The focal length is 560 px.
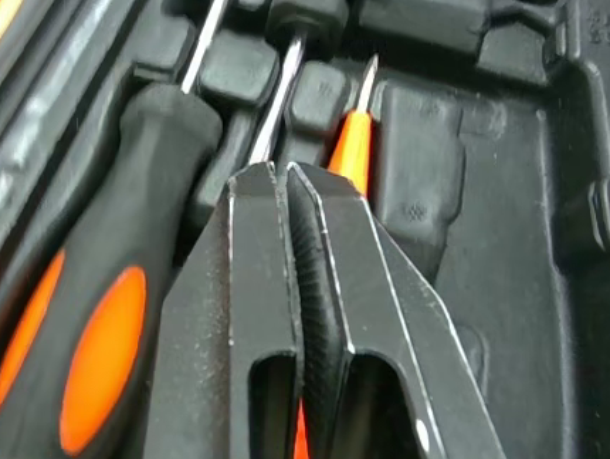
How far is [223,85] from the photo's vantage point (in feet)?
0.44

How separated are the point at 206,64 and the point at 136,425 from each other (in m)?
0.09

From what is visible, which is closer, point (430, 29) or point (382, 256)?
point (382, 256)

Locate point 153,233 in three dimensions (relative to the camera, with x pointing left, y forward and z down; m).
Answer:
(0.031, 0.113, 0.001)

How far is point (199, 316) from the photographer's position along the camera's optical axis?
62 millimetres

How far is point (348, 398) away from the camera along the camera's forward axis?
0.205ft

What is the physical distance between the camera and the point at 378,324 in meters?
0.06

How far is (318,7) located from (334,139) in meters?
0.04

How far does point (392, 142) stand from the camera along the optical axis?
0.13 metres

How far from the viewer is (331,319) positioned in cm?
6.4

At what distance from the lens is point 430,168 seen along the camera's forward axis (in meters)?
0.13

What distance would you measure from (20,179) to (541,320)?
4.86 inches

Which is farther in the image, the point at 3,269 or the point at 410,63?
the point at 410,63

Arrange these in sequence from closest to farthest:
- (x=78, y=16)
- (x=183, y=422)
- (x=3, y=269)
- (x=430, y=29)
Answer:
(x=183, y=422) < (x=3, y=269) < (x=78, y=16) < (x=430, y=29)

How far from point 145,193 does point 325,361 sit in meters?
0.07

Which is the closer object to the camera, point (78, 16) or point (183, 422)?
point (183, 422)

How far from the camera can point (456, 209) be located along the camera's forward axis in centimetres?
13.2

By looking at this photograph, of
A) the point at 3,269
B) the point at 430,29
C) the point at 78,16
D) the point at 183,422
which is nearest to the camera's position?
the point at 183,422

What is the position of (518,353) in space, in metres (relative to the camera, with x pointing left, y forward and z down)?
(-0.050, 0.137, 0.029)

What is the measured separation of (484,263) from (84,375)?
98mm

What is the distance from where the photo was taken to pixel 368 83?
15.8 centimetres

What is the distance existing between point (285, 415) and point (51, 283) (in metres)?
0.06

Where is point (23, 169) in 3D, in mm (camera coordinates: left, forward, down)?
(58, 109, -12)
